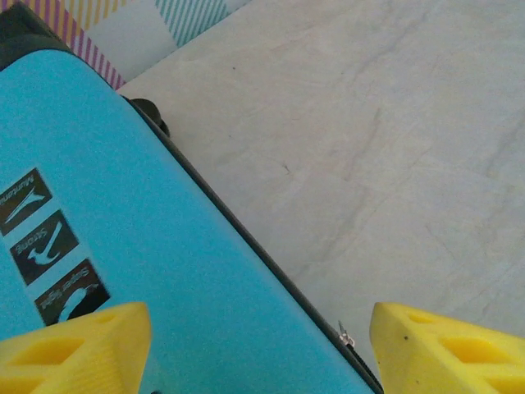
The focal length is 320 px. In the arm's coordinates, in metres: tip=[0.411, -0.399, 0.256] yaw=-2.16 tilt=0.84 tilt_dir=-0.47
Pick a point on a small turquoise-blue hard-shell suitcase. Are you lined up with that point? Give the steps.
Small turquoise-blue hard-shell suitcase: at (165, 271)
Going straight down, the gripper lands at: (269, 321)
Gap right in the image: about -0.040 m
Gap up in the image: about 0.019 m
Image right, in the arm's axes = (cos(yaw), sin(yaw)) = (cos(-2.16), sin(-2.16)) = (-0.556, -0.831)
Image up, in the arm's axes = (-sin(yaw), cos(yaw)) = (0.831, -0.556)
Move = gap right * image right + gap up * image up = -0.040 * (-0.556, -0.831) + 0.019 * (0.831, -0.556) = (0.038, 0.023) m
New position = tip + move = (0.411, -0.399) + (0.038, 0.023) = (0.449, -0.376) m
Length of the move = sqrt(0.038^2 + 0.023^2) = 0.044 m
Lined up (within 0.02 m)? 0.044 >= 0.02, so no
